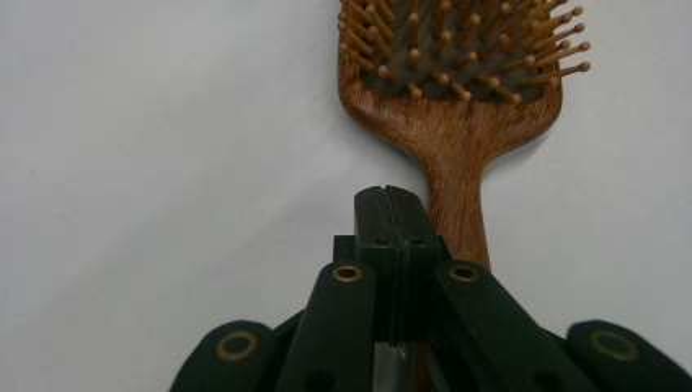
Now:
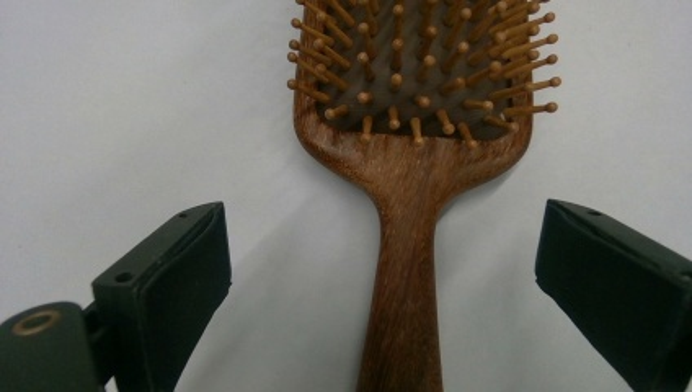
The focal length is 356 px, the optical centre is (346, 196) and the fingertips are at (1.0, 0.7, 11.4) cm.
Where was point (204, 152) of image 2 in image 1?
[247, 127]
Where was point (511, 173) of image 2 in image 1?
[544, 140]
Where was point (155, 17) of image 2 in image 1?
[196, 9]
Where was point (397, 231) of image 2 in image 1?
[446, 185]
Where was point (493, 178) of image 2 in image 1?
[530, 141]
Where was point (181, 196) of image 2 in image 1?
[225, 167]
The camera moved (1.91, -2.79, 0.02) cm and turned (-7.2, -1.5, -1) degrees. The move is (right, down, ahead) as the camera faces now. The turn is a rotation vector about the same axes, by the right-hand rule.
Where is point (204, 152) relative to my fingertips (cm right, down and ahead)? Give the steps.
In image 1: (247, 127)
Lens distortion: small
With the camera's turn undone = (247, 127) rotated by (7.2, 1.5, 1) degrees = (256, 78)
Shift in y = 78 − 152 = -74 px
Pixels from centre = 78 − 196 = -118 px
Depth = (focal length × move down − pixels from centre × move ahead) ÷ shift = (356 × (-2.79) − (-118) × 0.02) ÷ (-74) = (-993.24 − (-2.36)) ÷ (-74) = -990.88 ÷ (-74) = 13.4 cm
Right of the camera = (x − centre x) × depth ÷ focal length = (204 − 346) × 13.4 ÷ 356 = -5.3 cm
Down from the camera = (y − centre y) × depth ÷ focal length = (152 − 196) × 13.4 ÷ 356 = -1.7 cm
Offset = (right, down, depth) − fingertips = (-5.3, -1.7, 13.4) − (1.0, 0.7, 11.4) = (-6.3, -2.4, 2.0) cm
Between the fingers? no
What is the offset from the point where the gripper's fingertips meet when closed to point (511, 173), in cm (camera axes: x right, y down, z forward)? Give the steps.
In image 1: (544, 140)
Lens distortion: small
With the camera's turn undone = (544, 140) rotated by (7.2, 1.5, 1) degrees = (564, 95)
Shift in y = 95 − 173 = -78 px
Pixels from centre = 95 − 196 = -101 px
Depth = (focal length × move down − pixels from centre × move ahead) ÷ shift = (356 × (-2.79) − (-101) × 0.02) ÷ (-78) = (-993.24 − (-2.02)) ÷ (-78) = -991.22 ÷ (-78) = 12.7 cm
Right of the camera = (x − centre x) × depth ÷ focal length = (511 − 346) × 12.7 ÷ 356 = 5.9 cm
Down from the camera = (y − centre y) × depth ÷ focal length = (173 − 196) × 12.7 ÷ 356 = -0.8 cm
Offset = (right, down, depth) − fingertips = (5.9, -0.8, 12.7) − (1.0, 0.7, 11.4) = (4.9, -1.5, 1.3) cm
Between the fingers? no
